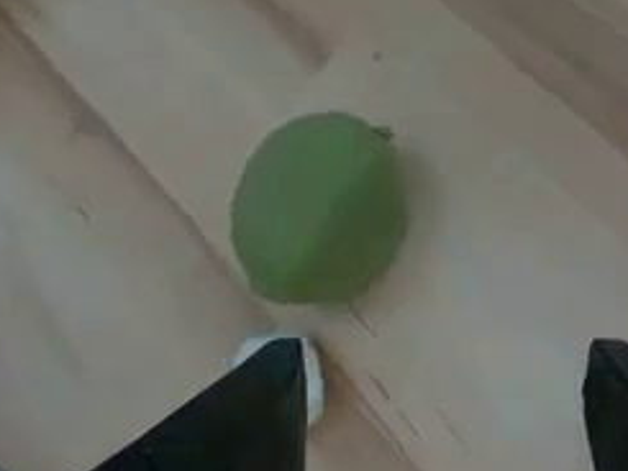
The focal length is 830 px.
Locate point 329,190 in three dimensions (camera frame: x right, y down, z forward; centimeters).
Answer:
(0.5, -1.3, 23.8)

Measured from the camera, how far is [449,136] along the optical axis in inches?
10.34

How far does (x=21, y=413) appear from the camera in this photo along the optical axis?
32.7 cm

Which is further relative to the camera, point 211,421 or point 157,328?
point 157,328

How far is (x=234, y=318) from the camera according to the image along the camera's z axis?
0.948ft

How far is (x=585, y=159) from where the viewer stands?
0.787ft

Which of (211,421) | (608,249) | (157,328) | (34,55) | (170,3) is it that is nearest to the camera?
(211,421)

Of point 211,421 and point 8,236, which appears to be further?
point 8,236

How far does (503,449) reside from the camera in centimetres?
23.6

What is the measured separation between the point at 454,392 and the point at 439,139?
80mm

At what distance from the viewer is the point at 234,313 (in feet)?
0.95

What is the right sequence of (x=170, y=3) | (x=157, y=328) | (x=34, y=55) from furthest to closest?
(x=34, y=55) > (x=170, y=3) > (x=157, y=328)

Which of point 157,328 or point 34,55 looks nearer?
point 157,328

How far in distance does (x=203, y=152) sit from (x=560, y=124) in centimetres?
13.0

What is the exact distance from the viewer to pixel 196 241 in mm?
303

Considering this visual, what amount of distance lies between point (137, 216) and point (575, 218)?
163 mm

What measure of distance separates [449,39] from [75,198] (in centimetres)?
16.0

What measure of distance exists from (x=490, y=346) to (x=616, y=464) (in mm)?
152

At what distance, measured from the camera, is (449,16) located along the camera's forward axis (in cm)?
27.1

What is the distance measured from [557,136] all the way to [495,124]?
20 mm

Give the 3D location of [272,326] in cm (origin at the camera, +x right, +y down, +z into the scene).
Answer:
(-1.3, 3.0, 28.1)

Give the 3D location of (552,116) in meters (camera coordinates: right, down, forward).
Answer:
(0.073, -0.036, 0.248)

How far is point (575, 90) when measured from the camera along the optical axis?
246 mm
